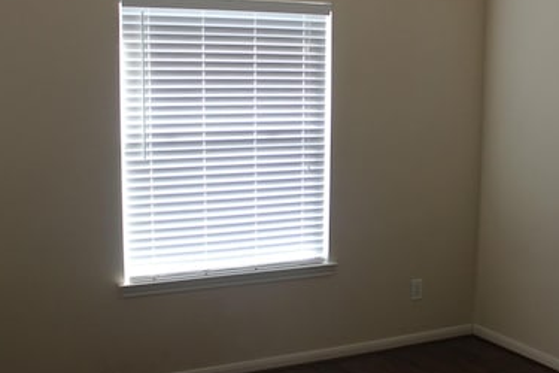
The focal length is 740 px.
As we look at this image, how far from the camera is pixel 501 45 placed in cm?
445

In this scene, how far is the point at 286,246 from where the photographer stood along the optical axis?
4255 millimetres

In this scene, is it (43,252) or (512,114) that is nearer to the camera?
(43,252)

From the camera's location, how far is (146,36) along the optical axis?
3.79 m

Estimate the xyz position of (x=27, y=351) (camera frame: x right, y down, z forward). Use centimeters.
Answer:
(-125, 82, 373)

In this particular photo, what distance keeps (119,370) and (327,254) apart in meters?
1.32

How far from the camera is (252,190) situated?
13.5 feet

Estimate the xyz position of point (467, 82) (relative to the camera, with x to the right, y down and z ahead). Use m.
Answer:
(1.17, -0.64, 4.56)

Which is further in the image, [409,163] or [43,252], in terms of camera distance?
[409,163]

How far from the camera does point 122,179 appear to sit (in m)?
3.82

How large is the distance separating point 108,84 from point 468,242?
2.45m

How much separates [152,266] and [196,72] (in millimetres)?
1047

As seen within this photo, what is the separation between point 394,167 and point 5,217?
2.17 metres

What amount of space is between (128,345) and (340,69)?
1897 millimetres

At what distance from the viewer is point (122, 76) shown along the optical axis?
378 cm

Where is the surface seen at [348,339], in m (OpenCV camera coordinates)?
(0.41, 0.92, 4.44)

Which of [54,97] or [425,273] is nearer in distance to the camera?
[54,97]

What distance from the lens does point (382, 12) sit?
13.9ft

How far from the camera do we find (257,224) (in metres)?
4.16

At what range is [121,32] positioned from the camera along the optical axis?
3736 millimetres

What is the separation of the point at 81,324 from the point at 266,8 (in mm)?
1901
